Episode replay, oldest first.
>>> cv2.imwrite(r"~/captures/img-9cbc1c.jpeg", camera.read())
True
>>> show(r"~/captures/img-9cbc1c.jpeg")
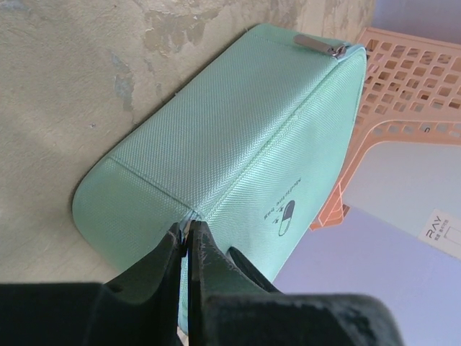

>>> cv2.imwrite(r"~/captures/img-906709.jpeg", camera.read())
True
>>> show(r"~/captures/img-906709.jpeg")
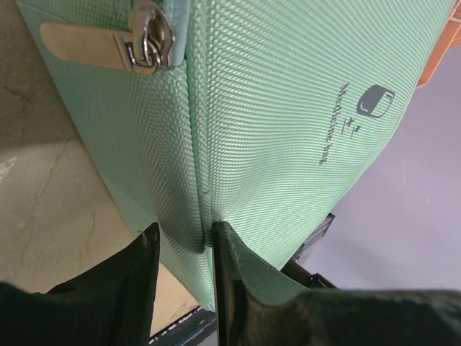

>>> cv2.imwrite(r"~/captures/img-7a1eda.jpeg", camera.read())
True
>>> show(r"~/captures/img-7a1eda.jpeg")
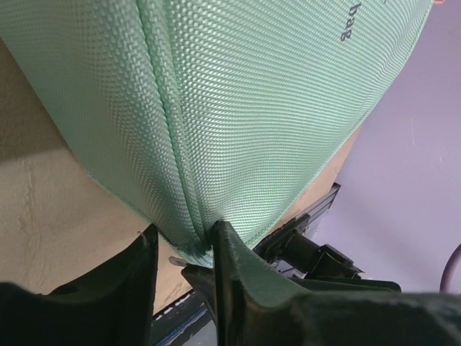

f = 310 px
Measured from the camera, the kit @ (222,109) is 11 centimeters away.
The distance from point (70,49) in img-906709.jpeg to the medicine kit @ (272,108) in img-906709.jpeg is 7 centimeters.
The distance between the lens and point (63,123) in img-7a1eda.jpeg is 13 centimeters.
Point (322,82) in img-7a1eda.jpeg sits 15 centimeters from the camera.
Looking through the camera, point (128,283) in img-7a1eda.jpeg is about 8 centimeters away.
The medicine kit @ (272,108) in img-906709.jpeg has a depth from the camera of 12 centimeters.
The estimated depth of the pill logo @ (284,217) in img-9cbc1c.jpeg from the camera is 28 centimeters.
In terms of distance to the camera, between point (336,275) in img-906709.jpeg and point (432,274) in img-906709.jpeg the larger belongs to point (336,275) in img-906709.jpeg.
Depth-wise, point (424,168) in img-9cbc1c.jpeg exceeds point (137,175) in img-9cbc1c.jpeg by 38 centimeters.
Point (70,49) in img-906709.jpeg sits 9 centimeters from the camera.
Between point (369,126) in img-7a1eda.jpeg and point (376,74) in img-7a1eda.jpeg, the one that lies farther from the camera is point (369,126) in img-7a1eda.jpeg.
